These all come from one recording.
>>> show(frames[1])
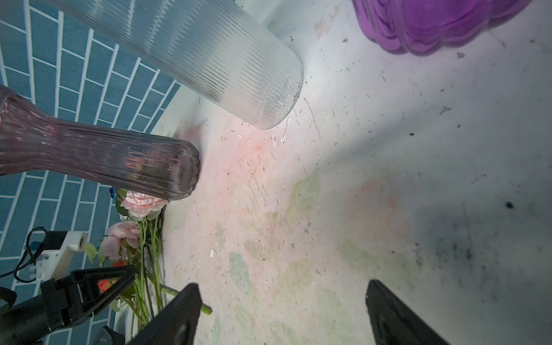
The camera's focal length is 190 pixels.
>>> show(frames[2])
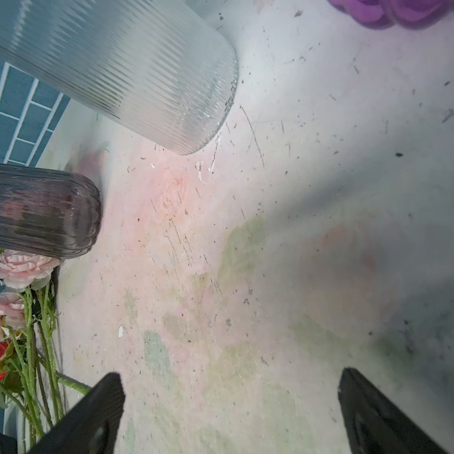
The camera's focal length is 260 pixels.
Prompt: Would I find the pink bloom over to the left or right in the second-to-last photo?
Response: left

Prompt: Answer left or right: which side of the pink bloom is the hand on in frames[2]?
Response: right

